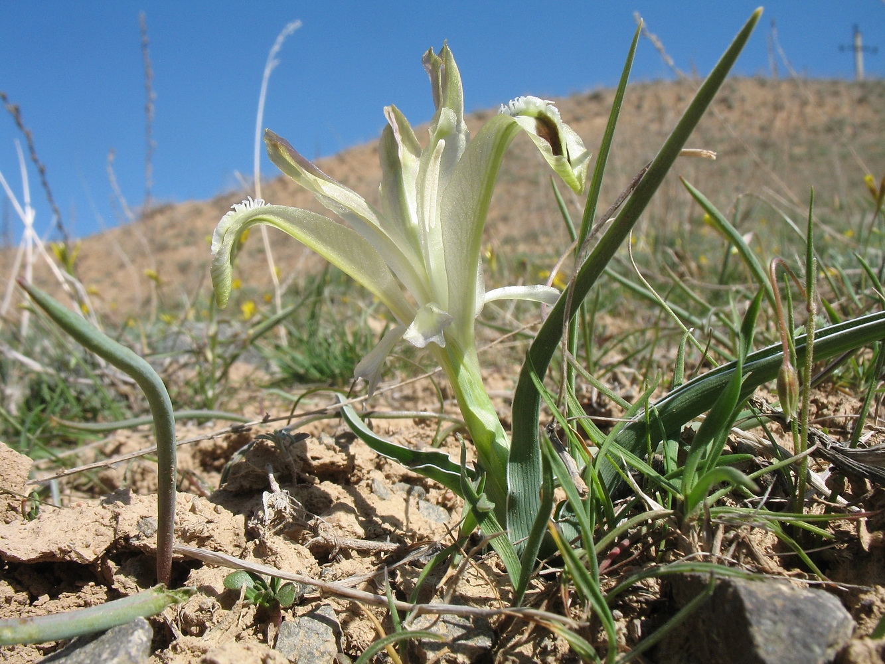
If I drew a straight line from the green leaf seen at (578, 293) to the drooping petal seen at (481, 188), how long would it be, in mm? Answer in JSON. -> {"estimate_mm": 37}
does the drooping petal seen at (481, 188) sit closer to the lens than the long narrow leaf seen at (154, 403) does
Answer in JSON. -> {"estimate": false}
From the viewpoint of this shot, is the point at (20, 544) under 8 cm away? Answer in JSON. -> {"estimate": false}
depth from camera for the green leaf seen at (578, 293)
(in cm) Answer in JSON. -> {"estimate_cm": 15.0}
